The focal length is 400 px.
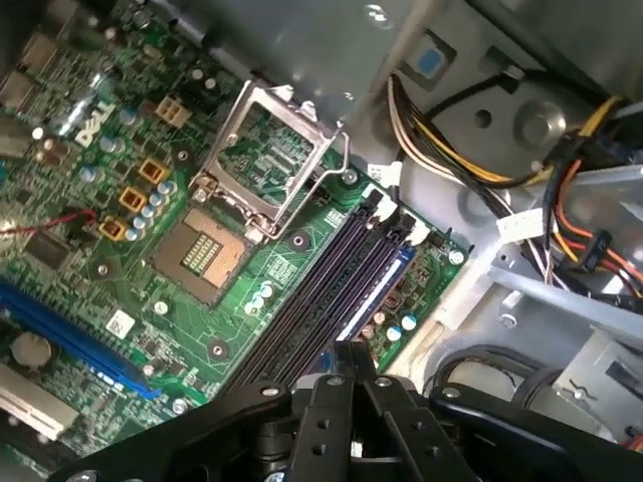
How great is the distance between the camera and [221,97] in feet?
0.664

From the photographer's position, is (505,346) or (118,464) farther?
(505,346)

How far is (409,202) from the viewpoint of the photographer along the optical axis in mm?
219

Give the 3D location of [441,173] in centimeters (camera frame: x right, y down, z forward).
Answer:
(6.5, -3.9, 21.6)

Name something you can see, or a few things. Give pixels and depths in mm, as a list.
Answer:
- ram (377, 286): 194 mm
- CPU socket (206, 252): 210 mm

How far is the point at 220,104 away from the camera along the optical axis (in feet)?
0.666

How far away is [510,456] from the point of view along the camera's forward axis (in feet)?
0.301

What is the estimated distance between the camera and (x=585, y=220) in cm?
19.5

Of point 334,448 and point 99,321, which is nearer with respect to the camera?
point 334,448

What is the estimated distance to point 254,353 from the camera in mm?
211

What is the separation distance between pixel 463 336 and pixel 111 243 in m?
0.205

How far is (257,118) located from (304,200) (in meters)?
0.050

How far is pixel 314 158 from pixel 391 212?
1.79 inches

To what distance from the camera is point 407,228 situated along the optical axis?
0.194 m

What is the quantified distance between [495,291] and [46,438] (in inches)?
10.22

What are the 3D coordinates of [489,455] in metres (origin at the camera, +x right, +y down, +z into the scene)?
(0.041, 0.052, 0.097)

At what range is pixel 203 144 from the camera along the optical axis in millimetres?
205

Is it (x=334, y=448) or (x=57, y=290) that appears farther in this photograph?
(x=57, y=290)
